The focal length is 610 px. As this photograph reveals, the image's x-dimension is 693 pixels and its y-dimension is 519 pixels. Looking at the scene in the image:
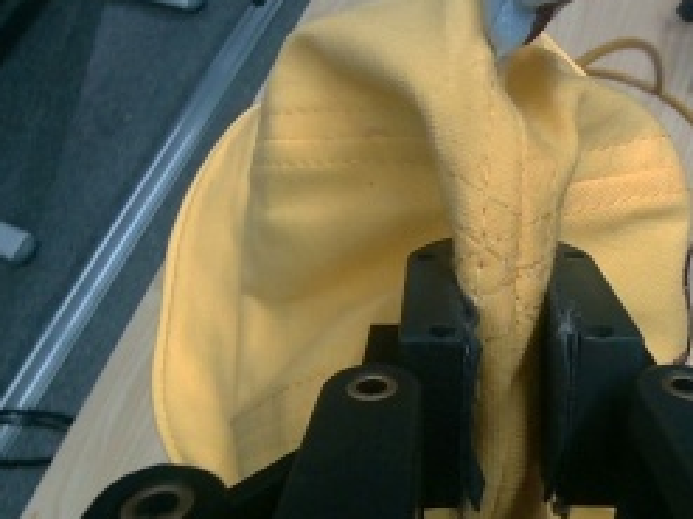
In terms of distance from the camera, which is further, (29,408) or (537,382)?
(29,408)

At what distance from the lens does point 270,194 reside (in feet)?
0.520

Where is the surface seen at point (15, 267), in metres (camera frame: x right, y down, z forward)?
(-0.735, 0.021, 1.493)

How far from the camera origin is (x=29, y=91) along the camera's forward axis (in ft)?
5.681

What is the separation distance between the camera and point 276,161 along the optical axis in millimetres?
154

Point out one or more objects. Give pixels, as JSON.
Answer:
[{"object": "yellow hat", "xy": [405, 217]}]

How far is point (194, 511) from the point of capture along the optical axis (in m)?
0.060

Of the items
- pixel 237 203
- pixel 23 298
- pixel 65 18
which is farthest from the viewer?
pixel 65 18

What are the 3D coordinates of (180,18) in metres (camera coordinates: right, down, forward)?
(-0.422, -0.629, 1.680)

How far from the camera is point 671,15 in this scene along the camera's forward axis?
52.1 centimetres

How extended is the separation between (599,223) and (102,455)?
19.50 inches

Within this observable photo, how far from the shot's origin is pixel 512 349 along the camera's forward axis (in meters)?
0.088

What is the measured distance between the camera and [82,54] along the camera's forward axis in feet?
5.679

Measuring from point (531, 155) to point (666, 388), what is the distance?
39 mm

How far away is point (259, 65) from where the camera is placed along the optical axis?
152.9 centimetres

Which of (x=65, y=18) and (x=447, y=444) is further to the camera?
(x=65, y=18)

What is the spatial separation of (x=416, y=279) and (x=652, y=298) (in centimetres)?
6.7

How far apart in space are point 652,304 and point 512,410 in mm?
62
